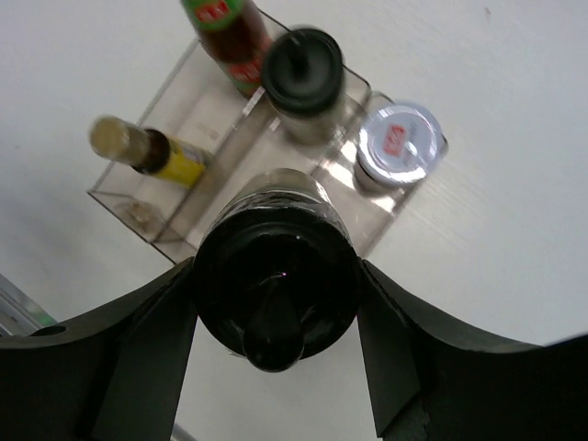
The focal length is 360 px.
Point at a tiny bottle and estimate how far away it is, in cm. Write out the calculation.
Location: (162, 156)
Edge pixels: (139, 172), (156, 130)
Size in the image = √((156 - 139)² + (172 - 130)²) = 45 px
Physical size ≈ 3.4 cm
Depth = focal length · physical size / size in the image = 360 · 3.4 / 45 = 27.2 cm
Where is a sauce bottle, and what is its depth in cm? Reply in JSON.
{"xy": [230, 27], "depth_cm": 24.8}
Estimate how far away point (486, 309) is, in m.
0.345
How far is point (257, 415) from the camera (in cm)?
37.7
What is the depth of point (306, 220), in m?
0.124
